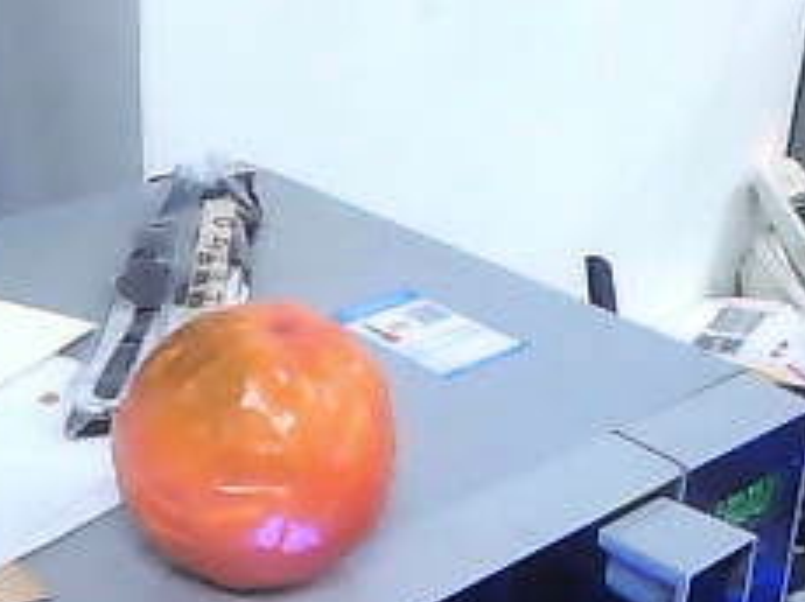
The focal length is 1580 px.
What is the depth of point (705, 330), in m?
1.130
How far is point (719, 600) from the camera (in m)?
0.490
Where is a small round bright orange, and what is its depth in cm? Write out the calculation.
Location: (253, 446)
Endpoints: (154, 549), (359, 344)
Size in the image = √((359 − 154)² + (549 − 344)²) = 290 px
Real size ≈ 7.8 cm
Depth = focal length × real size / size in the image = 1580 × 7.8 / 290 = 42.5 cm
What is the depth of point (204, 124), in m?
0.847
